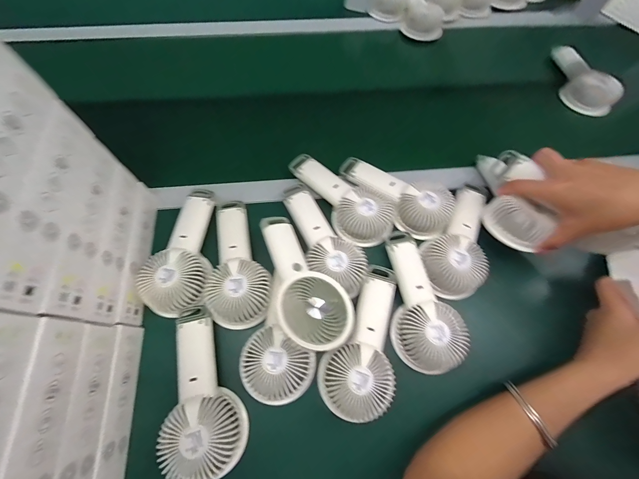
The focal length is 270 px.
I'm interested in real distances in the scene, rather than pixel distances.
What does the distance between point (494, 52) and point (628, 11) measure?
37.5 cm

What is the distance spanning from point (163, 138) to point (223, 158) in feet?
0.498

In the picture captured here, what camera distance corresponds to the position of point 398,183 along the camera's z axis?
0.402 meters

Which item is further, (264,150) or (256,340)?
(264,150)

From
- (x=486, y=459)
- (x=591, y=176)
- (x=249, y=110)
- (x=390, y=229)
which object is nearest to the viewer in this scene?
(x=486, y=459)

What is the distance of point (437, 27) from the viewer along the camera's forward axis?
1.960 ft

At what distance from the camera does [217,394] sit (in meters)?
0.307

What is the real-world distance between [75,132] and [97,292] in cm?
16.4

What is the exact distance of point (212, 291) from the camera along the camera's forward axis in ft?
1.093

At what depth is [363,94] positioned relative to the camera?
63.7 cm

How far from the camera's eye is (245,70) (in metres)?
0.706

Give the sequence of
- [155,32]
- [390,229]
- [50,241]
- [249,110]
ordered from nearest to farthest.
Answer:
1. [50,241]
2. [390,229]
3. [155,32]
4. [249,110]

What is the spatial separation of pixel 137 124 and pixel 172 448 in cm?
65.8

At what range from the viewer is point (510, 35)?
0.612 meters

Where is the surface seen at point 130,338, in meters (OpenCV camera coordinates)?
(-0.224, 0.117, 0.321)

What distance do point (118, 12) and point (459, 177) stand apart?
1.198 m

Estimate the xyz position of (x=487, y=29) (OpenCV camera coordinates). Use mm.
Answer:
(389, -487, 628)

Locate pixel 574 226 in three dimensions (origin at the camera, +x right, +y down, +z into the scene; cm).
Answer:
(29.3, -1.5, 31.0)

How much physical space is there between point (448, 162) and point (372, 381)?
1.633 ft

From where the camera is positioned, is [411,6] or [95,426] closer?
[95,426]

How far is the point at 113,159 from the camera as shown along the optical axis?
12.86 inches

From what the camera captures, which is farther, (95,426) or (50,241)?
(95,426)

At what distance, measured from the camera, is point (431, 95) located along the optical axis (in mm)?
539
